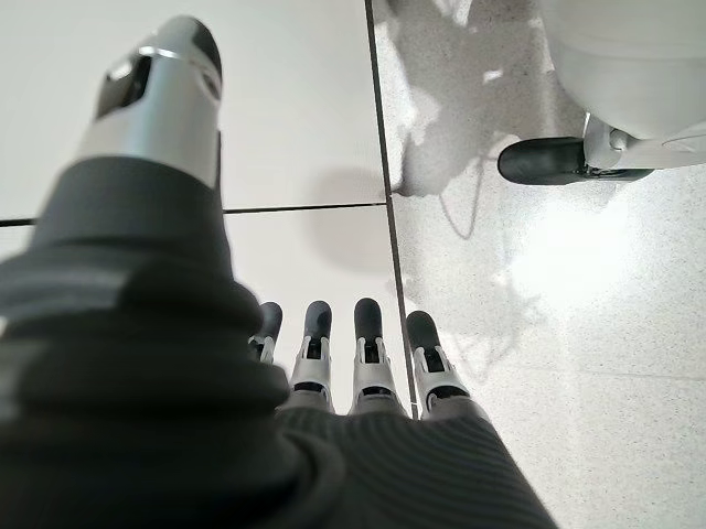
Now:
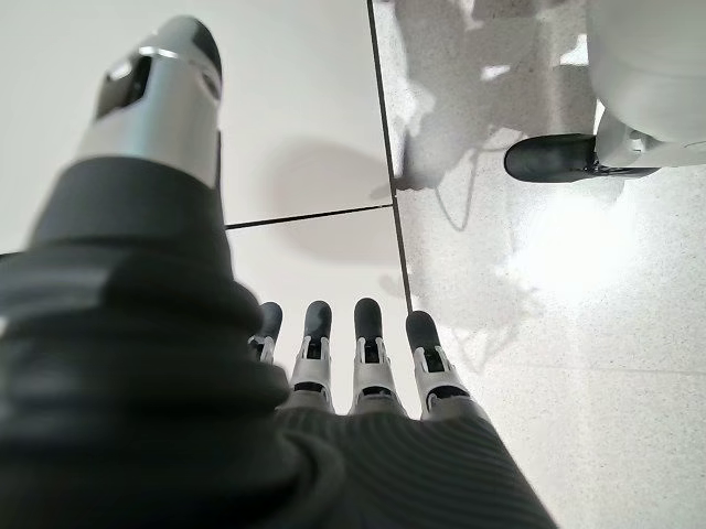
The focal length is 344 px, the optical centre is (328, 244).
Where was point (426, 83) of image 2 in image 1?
[422, 84]
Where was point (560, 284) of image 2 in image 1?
[551, 287]
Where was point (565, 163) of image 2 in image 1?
[557, 165]
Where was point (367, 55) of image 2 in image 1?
[364, 55]
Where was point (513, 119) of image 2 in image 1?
[507, 121]
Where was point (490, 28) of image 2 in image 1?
[486, 31]
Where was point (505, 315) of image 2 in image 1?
[497, 316]
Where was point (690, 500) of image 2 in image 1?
[678, 507]
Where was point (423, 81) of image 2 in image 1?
[419, 82]
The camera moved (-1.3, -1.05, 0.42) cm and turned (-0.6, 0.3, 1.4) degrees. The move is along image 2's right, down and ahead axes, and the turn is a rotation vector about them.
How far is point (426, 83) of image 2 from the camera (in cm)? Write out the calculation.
Match in image 1: (422, 84)
Lens distortion: small
With the camera's turn undone = (422, 84) rotated by (0.6, -0.3, -1.4) degrees = (417, 78)
Shift in x = 417 - 426 = -9 px, too small to triangulate
Depth by eye: about 57.3 cm
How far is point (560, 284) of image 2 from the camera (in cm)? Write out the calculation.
Match in image 1: (551, 287)
Lens distortion: too large to triangulate
Depth by eye: about 54.4 cm
